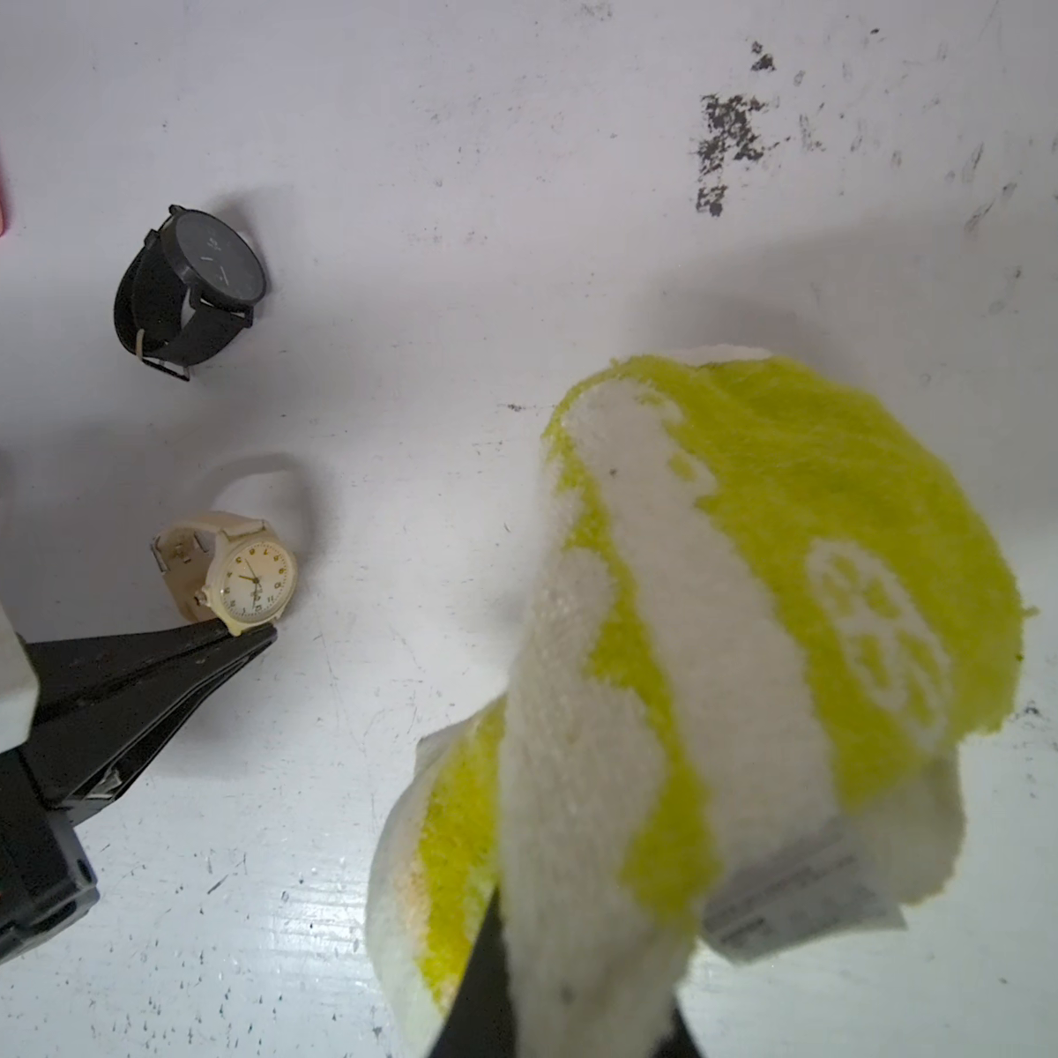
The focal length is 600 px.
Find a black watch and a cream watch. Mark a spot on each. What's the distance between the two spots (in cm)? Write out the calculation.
Black watch: at (195, 258), depth: about 23.6 cm
Cream watch: at (225, 560), depth: about 21.7 cm
Difference across the image: about 11.3 cm
Depth difference = 23.6 - 21.7 = 1.9 cm
Total distance = sqrt(difference across the image^2 + depth difference^2) = sqrt(11.3^2 + 1.9^2) = 11.5 cm
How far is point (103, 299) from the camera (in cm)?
28.6
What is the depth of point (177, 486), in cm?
27.0
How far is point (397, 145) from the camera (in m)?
0.263
